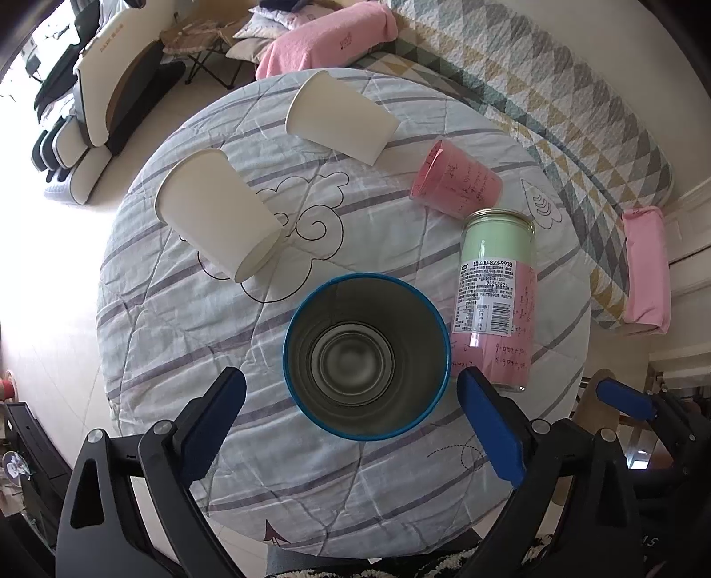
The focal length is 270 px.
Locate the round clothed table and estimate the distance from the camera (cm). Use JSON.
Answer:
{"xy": [187, 320], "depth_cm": 19.3}

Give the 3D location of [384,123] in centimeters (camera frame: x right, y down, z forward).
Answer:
(3.0, -14.2, 19.8)

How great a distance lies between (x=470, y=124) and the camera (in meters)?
0.28

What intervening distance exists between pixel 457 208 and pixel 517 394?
0.18 m

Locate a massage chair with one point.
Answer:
(89,89)

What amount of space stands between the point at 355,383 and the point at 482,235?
0.14 m

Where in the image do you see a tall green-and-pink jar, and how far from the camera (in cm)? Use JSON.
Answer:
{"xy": [498, 294], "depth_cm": 16.5}

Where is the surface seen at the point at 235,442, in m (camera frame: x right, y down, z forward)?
(-0.088, 0.116, 0.177)

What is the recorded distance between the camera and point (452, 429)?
0.648ft

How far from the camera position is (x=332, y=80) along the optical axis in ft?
0.61

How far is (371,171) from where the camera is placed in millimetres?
243

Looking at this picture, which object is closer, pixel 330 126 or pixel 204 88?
pixel 330 126

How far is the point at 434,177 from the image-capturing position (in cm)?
18.8

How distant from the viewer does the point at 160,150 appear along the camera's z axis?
0.23 m

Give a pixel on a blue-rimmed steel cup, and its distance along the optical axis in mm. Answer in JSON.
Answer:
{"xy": [367, 356], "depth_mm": 179}

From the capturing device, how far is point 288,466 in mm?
177

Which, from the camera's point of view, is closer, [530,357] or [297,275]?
[530,357]

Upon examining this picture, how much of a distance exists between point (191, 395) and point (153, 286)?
0.323 ft

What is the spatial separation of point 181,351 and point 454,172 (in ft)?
0.85

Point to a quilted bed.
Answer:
(556, 89)

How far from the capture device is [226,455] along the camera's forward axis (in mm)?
173

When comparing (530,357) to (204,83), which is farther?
(204,83)

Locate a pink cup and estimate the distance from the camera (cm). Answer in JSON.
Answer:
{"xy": [453, 178], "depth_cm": 18.8}
